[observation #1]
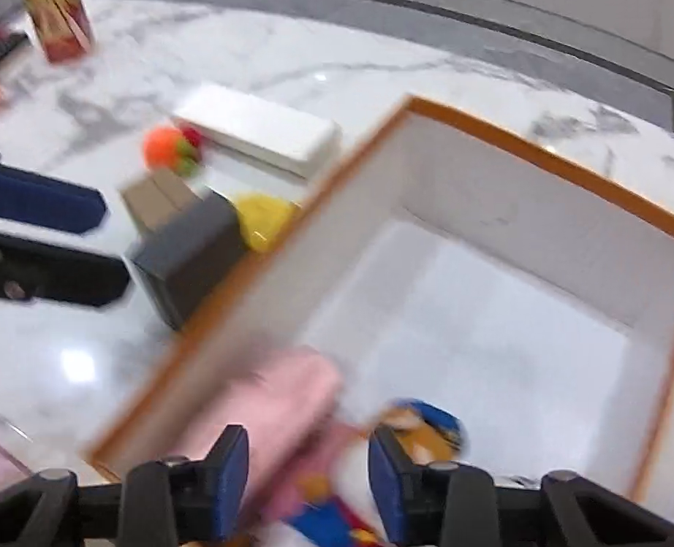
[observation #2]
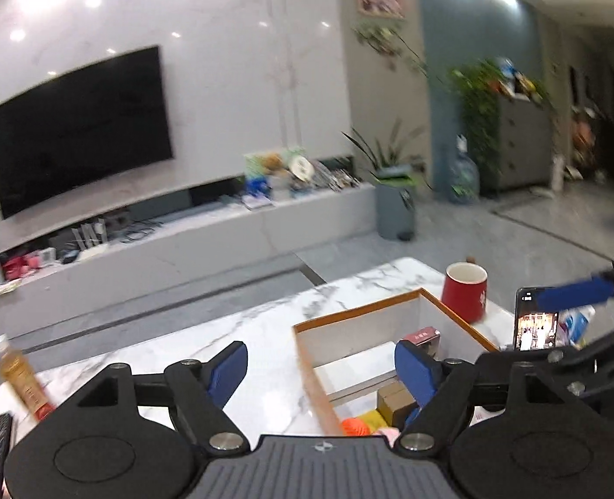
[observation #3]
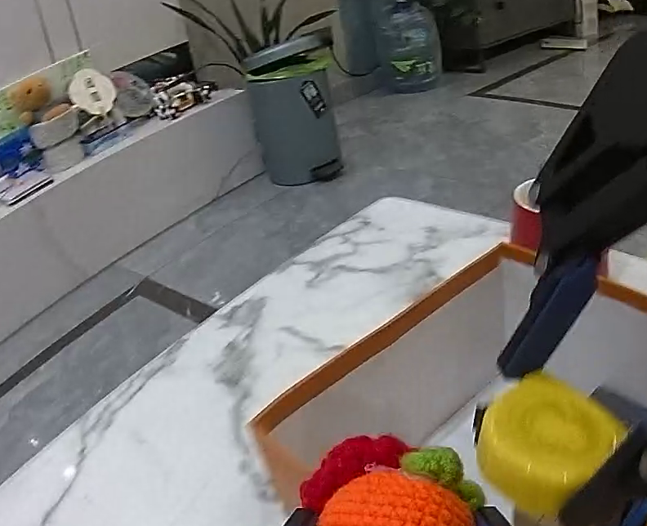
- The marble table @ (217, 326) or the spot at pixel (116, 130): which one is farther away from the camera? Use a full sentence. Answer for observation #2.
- In terms of distance to the camera, between the marble table @ (217, 326) and the spot at pixel (116, 130) the larger belongs to the spot at pixel (116, 130).
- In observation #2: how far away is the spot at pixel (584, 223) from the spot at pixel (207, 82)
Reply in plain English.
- Straight-line distance, the spot at pixel (207, 82) to the spot at pixel (584, 223): 279.5 cm.
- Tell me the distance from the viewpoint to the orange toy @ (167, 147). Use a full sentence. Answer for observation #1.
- The camera's distance to the orange toy @ (167, 147) comes out to 44.4 cm.
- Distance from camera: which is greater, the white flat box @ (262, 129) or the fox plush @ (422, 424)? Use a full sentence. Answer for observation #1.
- Comparing the fox plush @ (422, 424) and the white flat box @ (262, 129), the more distant object is the white flat box.
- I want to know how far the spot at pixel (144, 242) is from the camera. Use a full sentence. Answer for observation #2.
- The estimated depth of the spot at pixel (144, 242) from the camera is 163.8 cm.
